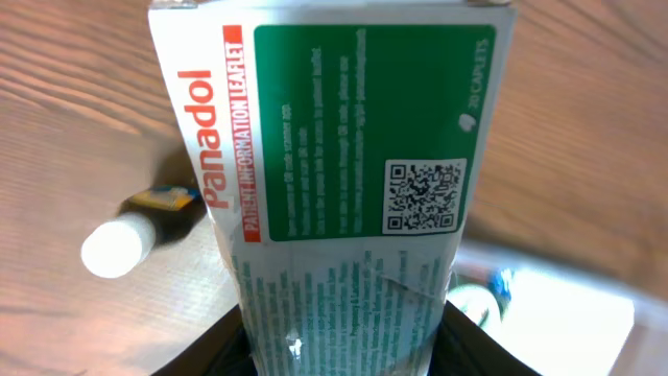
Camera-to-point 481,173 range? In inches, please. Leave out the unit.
13
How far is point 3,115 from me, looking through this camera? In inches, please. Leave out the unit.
11
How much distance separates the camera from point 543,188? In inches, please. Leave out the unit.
13
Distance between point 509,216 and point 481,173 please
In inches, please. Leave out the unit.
2
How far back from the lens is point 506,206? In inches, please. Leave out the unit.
13
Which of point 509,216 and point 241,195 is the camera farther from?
point 509,216
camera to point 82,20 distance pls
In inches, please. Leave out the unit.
11
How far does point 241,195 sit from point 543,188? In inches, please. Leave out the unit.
14
